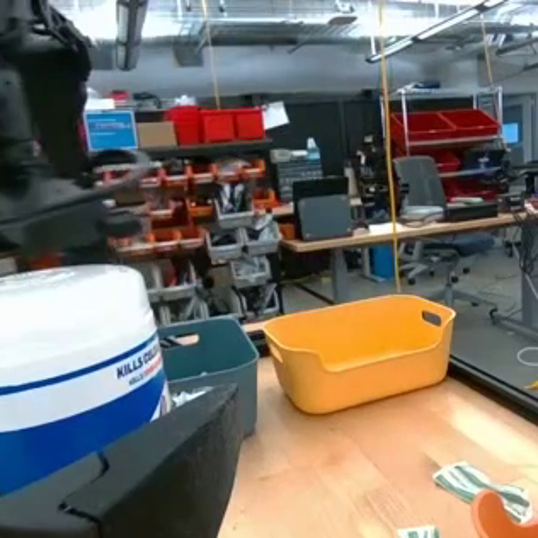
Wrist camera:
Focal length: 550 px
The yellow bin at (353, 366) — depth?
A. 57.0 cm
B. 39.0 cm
A.
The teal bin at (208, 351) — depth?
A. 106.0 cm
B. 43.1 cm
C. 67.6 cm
C.
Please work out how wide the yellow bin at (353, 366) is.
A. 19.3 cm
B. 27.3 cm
A.
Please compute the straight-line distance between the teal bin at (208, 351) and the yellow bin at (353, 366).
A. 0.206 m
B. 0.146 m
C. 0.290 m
A.
